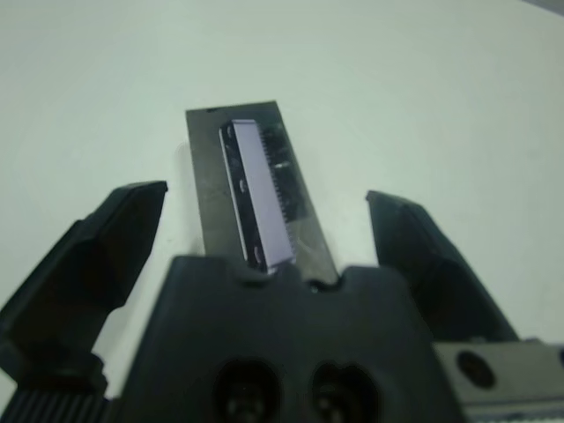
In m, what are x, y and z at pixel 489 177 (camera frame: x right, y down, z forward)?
(0.149, -0.023, 0.172)

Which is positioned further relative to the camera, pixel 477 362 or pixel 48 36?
pixel 48 36

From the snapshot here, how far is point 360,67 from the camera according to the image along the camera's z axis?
0.711 ft

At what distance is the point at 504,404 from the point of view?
0.062 metres

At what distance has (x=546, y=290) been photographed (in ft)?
0.458

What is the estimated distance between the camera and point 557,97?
22.1 centimetres

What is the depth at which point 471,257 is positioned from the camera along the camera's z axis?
0.145 metres

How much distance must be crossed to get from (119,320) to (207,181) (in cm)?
7.6

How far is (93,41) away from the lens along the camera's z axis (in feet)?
0.686

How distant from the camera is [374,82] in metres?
0.209

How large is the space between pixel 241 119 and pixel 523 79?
0.884 feet

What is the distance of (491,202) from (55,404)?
0.748 ft

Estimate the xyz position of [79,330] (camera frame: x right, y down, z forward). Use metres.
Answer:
(-0.049, 0.031, 0.068)

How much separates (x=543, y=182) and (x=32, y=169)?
331 mm

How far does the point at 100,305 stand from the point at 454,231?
0.176 m

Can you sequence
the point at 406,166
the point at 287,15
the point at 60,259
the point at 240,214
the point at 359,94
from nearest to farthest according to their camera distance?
the point at 60,259 → the point at 240,214 → the point at 406,166 → the point at 359,94 → the point at 287,15

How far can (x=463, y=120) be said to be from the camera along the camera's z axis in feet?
0.644

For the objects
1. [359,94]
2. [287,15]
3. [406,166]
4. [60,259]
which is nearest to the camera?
[60,259]

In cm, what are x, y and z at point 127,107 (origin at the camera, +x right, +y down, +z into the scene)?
(-9.6, -7.3, 17.9)

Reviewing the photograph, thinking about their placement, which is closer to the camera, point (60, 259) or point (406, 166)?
point (60, 259)

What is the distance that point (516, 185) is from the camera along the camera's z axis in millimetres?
171

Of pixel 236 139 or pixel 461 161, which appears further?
pixel 461 161

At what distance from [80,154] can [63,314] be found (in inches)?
5.01
